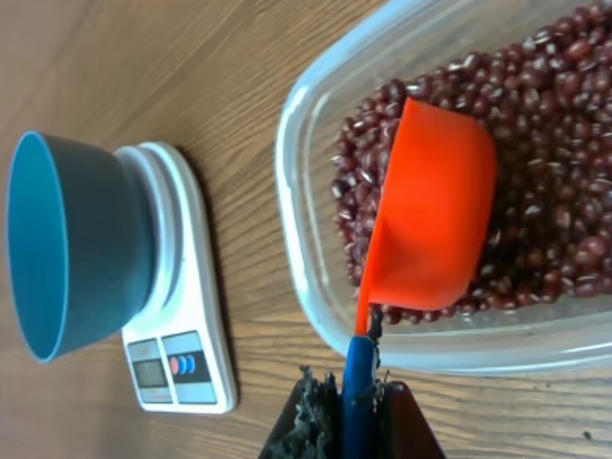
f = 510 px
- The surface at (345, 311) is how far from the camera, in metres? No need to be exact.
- 0.20 metres from the camera.
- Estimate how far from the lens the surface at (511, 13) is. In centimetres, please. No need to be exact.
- 15 centimetres or so.
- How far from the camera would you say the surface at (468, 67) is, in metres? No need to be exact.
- The camera is 0.18 metres from the surface at (468, 67).
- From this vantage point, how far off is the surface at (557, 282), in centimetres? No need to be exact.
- Estimated at 15 centimetres.
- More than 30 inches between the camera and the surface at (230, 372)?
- no
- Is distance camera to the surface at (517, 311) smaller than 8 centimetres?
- no
